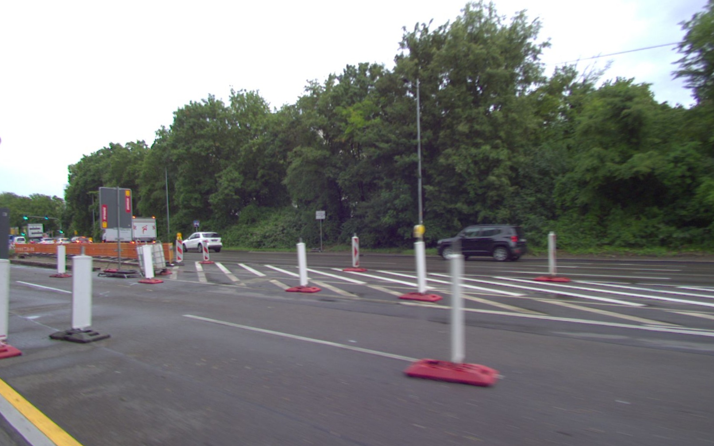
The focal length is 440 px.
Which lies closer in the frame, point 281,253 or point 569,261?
point 569,261

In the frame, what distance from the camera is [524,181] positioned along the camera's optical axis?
24.9 meters

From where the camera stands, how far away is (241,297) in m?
11.0

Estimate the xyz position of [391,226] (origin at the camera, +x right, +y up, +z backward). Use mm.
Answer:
(2077, -219, -27337)

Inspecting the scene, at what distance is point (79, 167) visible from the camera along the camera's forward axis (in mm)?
76417

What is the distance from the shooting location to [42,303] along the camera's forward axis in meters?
10.7

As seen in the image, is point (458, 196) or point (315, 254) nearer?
point (458, 196)

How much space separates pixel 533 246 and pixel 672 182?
21.0 ft

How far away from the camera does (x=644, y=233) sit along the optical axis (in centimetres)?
2090

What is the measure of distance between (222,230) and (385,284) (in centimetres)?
3738

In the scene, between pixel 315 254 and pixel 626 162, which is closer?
pixel 626 162

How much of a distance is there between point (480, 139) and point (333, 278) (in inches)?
599

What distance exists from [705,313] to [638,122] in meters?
16.4

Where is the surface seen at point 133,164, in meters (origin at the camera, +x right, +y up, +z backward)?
(-32.83, 8.34, -63.41)

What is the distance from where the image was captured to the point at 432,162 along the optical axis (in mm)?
27383

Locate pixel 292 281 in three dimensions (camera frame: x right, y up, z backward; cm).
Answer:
(-209, -184, -1413)

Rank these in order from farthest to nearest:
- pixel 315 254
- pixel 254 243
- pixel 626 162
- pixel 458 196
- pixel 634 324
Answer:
pixel 254 243 → pixel 315 254 → pixel 458 196 → pixel 626 162 → pixel 634 324

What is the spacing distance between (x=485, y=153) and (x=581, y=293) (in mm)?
15769

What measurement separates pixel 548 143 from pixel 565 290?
2076 centimetres

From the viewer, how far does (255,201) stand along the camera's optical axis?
47.4 m

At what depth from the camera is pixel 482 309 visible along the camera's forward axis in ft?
28.5

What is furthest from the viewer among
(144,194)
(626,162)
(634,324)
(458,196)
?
(144,194)

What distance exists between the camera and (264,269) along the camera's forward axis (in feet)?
64.8
